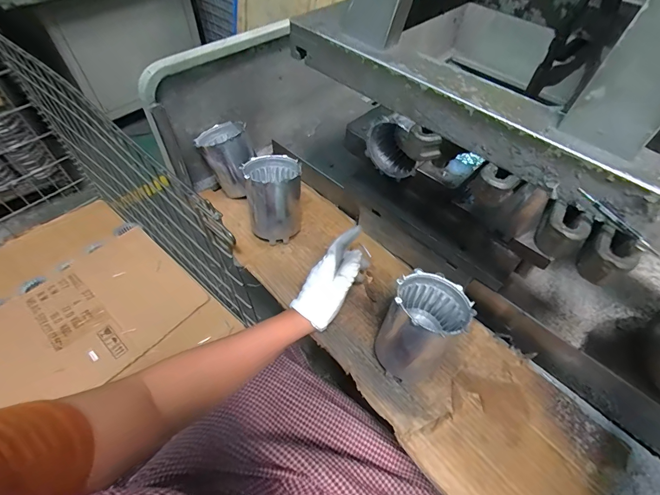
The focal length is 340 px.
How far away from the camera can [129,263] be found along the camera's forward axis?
3.259 feet

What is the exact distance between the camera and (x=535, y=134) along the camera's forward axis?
0.880ft

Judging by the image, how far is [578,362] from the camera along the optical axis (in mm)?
482

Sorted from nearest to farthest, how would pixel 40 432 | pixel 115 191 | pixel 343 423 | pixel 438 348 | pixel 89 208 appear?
pixel 40 432 < pixel 438 348 < pixel 343 423 < pixel 115 191 < pixel 89 208

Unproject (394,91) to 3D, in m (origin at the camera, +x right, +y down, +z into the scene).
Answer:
(0.063, -0.154, 0.334)

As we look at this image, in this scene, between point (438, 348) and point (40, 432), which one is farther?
point (438, 348)

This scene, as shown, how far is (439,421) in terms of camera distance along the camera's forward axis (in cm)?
42.8

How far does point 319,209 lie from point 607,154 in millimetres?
451

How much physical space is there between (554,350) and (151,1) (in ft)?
6.476

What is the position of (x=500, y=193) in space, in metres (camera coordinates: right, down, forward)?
(0.149, -0.047, 0.297)

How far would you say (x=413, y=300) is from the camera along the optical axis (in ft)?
1.506

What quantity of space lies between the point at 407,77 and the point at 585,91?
0.142m

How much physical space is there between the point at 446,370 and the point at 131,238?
97.7 cm

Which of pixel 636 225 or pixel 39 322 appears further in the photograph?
pixel 39 322

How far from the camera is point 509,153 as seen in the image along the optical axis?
0.289 m

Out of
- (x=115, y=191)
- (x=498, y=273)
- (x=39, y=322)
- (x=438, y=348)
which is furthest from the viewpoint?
(x=115, y=191)

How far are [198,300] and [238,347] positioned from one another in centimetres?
57.2

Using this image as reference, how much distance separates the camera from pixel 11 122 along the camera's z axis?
1.226 meters

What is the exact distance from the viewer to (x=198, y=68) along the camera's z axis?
53.7 cm

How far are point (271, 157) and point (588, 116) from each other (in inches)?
17.18

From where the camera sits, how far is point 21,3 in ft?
4.131

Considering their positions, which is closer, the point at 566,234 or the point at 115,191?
the point at 566,234

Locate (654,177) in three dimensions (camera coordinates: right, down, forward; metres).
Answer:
(0.229, -0.050, 0.239)
